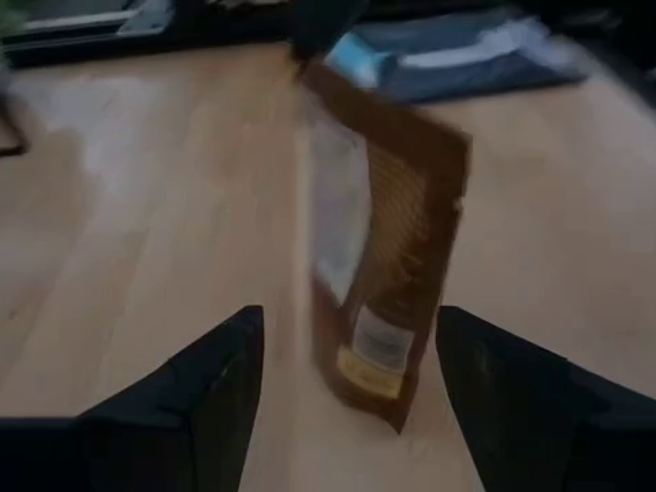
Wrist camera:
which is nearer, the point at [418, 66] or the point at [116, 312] the point at [116, 312]
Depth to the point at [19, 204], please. ~288 mm
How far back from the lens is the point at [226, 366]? ~72 mm
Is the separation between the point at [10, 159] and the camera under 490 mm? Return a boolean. true
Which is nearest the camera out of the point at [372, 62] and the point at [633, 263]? the point at [633, 263]
